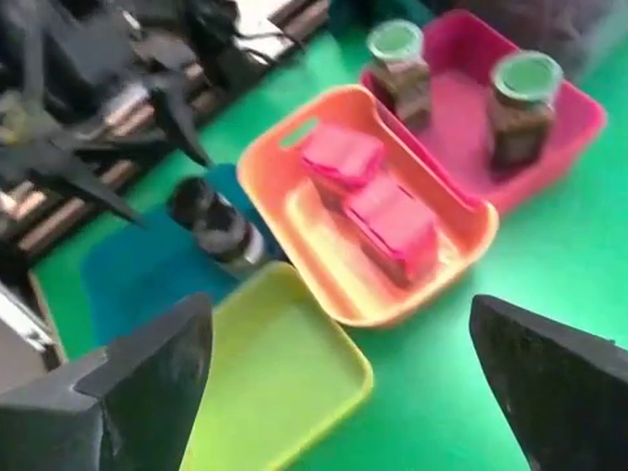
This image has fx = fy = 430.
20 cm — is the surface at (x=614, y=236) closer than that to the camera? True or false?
False.
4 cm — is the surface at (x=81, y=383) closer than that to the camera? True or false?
False.
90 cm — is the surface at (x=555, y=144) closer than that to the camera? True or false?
True.
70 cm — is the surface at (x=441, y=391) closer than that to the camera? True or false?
True.
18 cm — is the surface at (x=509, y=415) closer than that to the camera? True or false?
True.
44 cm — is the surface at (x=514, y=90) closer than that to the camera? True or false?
True.
